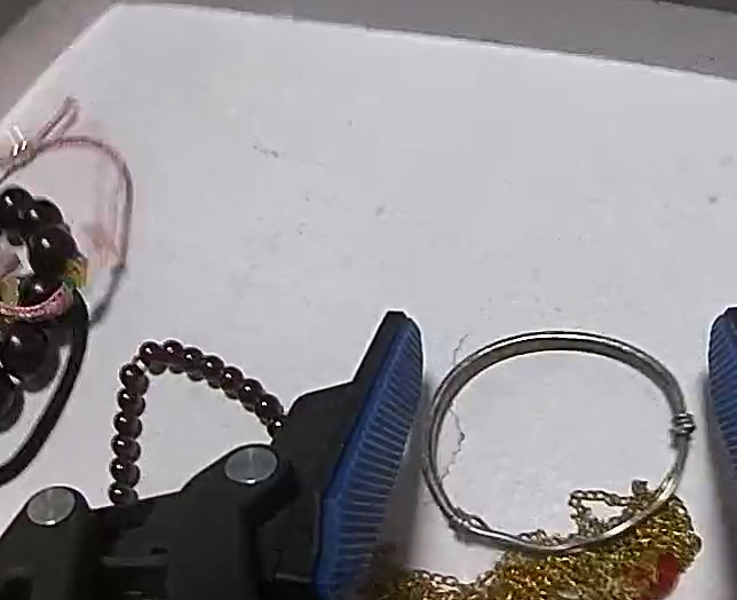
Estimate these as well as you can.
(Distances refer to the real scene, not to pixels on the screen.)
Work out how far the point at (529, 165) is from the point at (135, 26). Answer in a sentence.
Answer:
They're about 16.9 centimeters apart.
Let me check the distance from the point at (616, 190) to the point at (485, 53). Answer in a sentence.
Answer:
I get 6.3 centimeters.
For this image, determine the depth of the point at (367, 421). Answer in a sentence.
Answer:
The depth is 9.7 centimeters.
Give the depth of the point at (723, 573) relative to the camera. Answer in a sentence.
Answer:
The camera is 10.8 centimeters from the point at (723, 573).
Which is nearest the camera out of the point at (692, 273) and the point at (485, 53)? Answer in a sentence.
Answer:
That would be the point at (692, 273).
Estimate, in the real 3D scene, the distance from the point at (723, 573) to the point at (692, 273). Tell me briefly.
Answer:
Roughly 6.6 centimeters.
